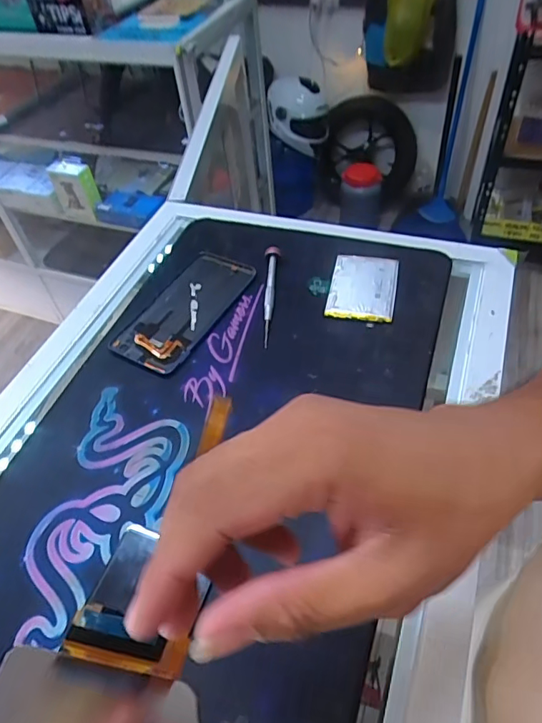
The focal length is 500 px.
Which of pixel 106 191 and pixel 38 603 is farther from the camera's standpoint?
pixel 106 191

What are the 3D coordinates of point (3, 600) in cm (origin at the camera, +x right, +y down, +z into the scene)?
(-17.6, 15.8, 32.7)

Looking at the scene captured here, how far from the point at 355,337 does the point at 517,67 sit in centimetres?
158.6

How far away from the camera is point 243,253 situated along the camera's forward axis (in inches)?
21.21

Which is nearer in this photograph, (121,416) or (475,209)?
(121,416)

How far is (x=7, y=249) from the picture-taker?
1.91 meters

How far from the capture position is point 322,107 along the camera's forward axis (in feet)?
8.67

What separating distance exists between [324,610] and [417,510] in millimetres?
44

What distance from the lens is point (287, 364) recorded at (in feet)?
1.41

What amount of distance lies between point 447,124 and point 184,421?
181.8cm

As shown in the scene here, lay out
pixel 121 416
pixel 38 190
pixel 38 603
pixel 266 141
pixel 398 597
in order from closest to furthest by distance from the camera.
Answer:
1. pixel 398 597
2. pixel 38 603
3. pixel 121 416
4. pixel 38 190
5. pixel 266 141

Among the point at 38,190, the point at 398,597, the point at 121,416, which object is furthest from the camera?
the point at 38,190

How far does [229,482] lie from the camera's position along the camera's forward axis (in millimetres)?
165

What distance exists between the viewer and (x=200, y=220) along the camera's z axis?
1.982 feet

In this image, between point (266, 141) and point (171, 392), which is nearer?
point (171, 392)

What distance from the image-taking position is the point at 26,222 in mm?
1903

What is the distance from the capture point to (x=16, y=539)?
354 mm

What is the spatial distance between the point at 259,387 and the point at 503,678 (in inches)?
9.82

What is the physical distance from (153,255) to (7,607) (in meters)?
0.39

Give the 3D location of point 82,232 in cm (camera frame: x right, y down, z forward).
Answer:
(-71.8, -49.2, 188.8)

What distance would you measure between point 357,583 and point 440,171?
2300mm

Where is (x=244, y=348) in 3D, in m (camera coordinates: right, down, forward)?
(-0.023, -0.011, 0.446)

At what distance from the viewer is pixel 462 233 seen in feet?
8.02
